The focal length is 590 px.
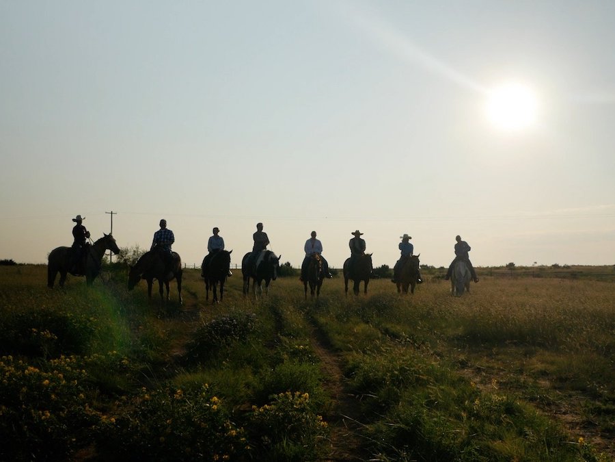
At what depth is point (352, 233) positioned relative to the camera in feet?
77.2

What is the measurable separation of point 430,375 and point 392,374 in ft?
1.83

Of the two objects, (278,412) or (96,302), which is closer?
(278,412)

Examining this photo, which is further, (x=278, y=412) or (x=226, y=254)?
(x=226, y=254)

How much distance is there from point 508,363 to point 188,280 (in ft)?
95.5

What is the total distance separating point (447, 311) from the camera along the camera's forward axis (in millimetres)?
15333

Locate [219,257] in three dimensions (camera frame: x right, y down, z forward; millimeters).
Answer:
(-3076, 914, 20546)

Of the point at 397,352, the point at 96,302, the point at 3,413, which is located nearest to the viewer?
the point at 3,413

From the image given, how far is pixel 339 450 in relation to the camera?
5925 mm

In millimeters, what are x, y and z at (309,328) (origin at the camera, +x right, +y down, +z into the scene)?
(50, 2252, 13714)

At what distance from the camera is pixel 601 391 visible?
8192mm

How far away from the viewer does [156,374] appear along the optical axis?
8820 mm

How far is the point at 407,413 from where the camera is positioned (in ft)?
20.7

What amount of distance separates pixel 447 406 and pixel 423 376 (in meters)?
1.12

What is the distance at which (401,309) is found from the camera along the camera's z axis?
53.3 ft

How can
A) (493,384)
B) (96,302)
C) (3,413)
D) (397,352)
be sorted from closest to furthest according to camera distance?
(3,413), (493,384), (397,352), (96,302)

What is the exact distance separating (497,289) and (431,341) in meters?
17.3

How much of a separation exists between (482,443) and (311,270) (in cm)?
1636

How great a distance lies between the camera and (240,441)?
18.1 feet

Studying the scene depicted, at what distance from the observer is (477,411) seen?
21.6 ft

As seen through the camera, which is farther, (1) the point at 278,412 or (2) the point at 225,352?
(2) the point at 225,352

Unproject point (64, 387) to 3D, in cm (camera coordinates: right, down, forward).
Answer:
(-272, 175, 649)

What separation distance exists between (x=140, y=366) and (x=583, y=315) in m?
10.6
